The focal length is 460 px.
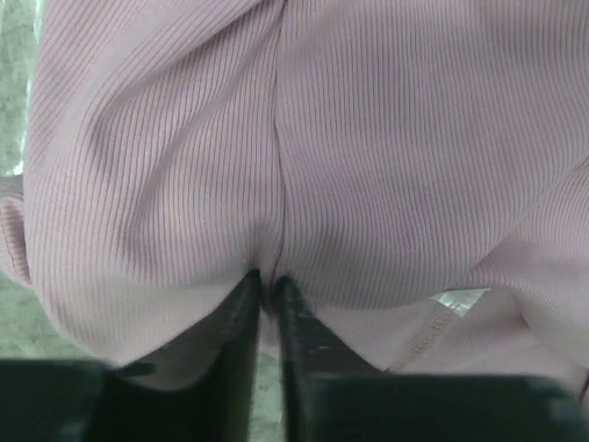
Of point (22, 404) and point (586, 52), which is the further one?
point (586, 52)

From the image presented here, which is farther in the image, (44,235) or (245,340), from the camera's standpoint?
(44,235)

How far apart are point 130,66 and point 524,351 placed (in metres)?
0.183

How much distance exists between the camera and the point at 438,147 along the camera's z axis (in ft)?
0.476

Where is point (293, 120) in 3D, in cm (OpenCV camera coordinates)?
(0.0, -3.1, 14.0)

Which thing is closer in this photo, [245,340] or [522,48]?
[245,340]

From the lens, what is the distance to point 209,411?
2.14 inches

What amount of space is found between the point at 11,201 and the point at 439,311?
0.503 feet

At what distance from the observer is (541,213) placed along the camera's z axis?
16.3 centimetres

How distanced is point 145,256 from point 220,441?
0.257ft

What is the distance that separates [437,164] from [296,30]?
0.195 ft

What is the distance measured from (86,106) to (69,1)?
29mm

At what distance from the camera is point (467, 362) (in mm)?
188

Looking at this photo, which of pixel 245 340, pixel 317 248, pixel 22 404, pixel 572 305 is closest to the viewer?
pixel 22 404

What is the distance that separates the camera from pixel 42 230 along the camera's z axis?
0.408 ft

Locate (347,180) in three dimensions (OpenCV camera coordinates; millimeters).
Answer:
(17, -12, 143)

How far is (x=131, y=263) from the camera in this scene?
0.130 meters

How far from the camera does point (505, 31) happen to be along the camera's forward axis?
140mm

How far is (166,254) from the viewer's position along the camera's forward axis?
133 millimetres

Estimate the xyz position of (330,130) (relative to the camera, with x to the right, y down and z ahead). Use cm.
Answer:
(1.1, -2.8, 14.2)

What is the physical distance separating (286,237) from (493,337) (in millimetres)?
104

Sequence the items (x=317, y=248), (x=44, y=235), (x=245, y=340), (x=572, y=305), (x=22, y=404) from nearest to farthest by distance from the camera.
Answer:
1. (x=22, y=404)
2. (x=245, y=340)
3. (x=44, y=235)
4. (x=317, y=248)
5. (x=572, y=305)

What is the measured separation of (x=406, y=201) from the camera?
14.5 cm
